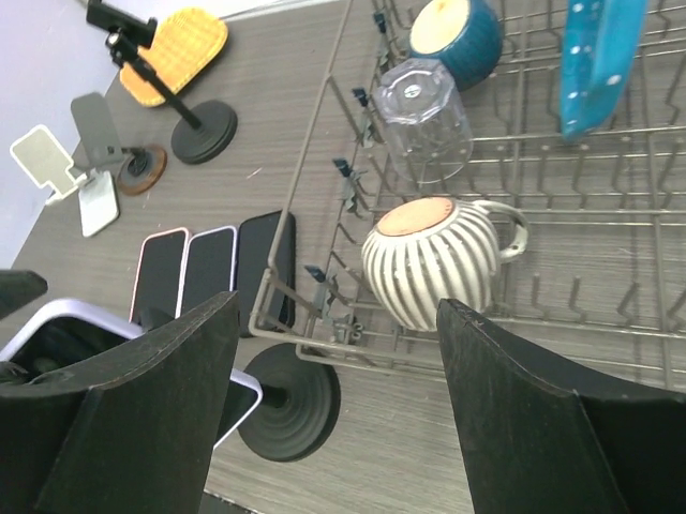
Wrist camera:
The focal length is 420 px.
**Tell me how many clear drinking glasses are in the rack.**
One

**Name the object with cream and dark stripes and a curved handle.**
A mug

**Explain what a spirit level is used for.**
A spirit level is used to check whether a surface is perfectly horizontal or vertical.

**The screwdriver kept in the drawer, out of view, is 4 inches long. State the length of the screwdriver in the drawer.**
The screwdriver is 4 inches long.

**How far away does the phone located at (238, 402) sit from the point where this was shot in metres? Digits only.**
0.282

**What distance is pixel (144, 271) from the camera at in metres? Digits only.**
0.547

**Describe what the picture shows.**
A gripper reaches over a wire dish rack holding a striped mug, a clear glass and blue items, with phones and stands on the grey wood-look surface beside it.

